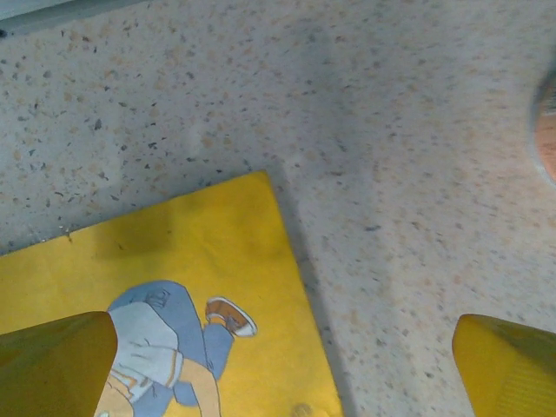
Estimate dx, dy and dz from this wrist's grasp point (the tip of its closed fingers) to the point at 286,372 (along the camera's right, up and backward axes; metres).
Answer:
(0.002, -0.038, -0.054)

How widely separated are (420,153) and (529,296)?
10.6cm

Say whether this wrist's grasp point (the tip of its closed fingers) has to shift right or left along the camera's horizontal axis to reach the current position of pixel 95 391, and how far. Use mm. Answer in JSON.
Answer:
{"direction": "left", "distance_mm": 48}

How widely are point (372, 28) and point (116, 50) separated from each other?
11.9cm

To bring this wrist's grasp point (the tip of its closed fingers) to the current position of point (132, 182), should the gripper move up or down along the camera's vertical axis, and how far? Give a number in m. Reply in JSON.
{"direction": "up", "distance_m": 0.045}

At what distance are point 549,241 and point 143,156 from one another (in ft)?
0.72

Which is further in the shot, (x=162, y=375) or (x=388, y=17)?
(x=388, y=17)

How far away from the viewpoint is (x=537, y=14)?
18.3 centimetres

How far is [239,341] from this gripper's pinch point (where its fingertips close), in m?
0.06

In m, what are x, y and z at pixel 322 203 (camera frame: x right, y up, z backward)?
(0.021, 0.002, -0.163)

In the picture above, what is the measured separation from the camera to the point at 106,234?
0.13 m

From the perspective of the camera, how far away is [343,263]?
0.545 feet

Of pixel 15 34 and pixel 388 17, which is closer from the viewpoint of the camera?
pixel 15 34

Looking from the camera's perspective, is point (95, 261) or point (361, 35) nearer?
point (95, 261)

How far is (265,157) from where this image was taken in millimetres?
156

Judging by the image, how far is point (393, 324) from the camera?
173mm

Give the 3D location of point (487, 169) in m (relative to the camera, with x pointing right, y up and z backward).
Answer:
(0.113, 0.021, -0.180)

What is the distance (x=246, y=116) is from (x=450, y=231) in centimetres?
12.1

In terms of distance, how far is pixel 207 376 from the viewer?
0.14 metres

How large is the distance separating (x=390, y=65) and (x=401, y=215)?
7.5 centimetres

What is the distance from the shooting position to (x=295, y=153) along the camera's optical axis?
15.9 cm

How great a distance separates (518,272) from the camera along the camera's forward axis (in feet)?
0.61

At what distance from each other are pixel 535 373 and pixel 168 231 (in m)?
0.12

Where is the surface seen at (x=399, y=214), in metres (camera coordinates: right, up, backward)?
(0.061, -0.003, -0.171)

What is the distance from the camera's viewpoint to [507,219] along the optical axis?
0.18 metres
